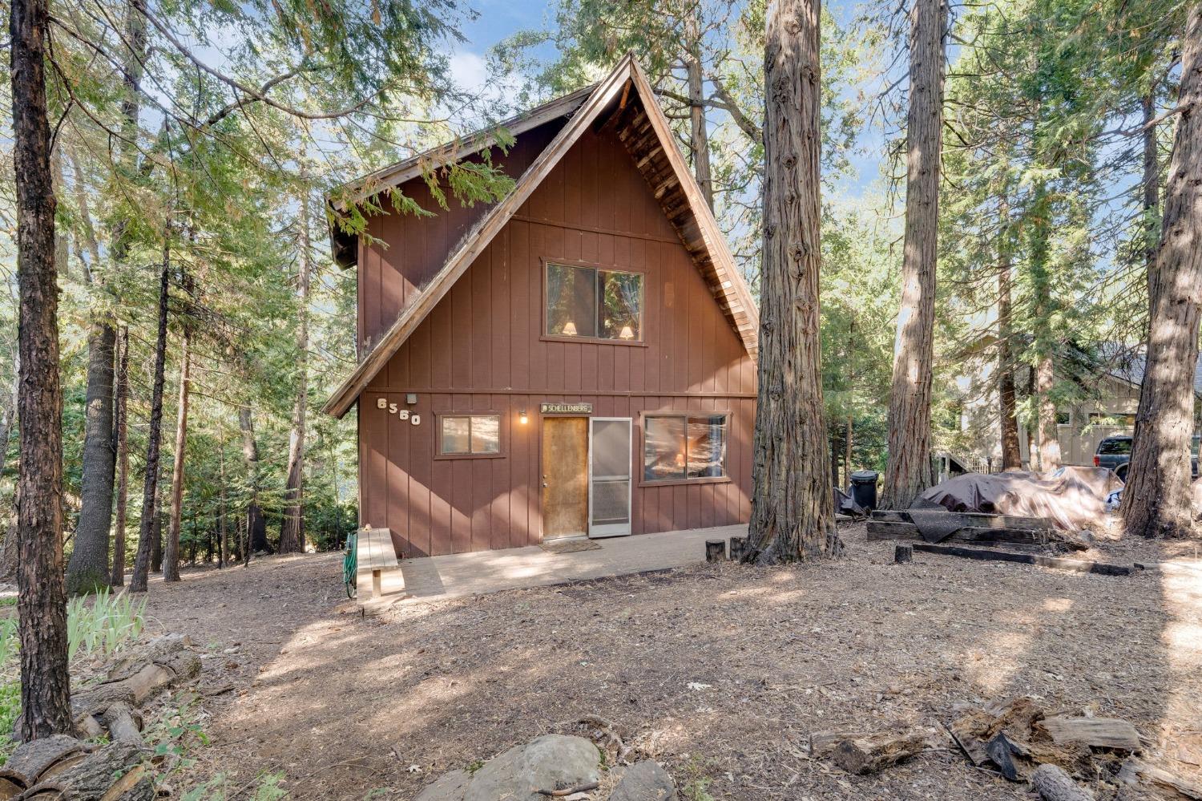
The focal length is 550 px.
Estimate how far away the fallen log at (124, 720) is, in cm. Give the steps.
Opposite edges: (121, 701), (121, 741)
True size: about 21.4 cm
Size in the image = 741 - 701 = 40 px
Distance = focal length * true size / size in the image = 550 * 21.4 / 40 = 294.2 cm
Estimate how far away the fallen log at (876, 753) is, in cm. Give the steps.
Opposite edges: (830, 758), (922, 748)
True size: about 39.0 cm
Size in the image = sqrt((922 - 830)^2 + (758 - 748)^2) = 93 px
Distance = focal length * true size / size in the image = 550 * 39.0 / 93 = 230.6 cm
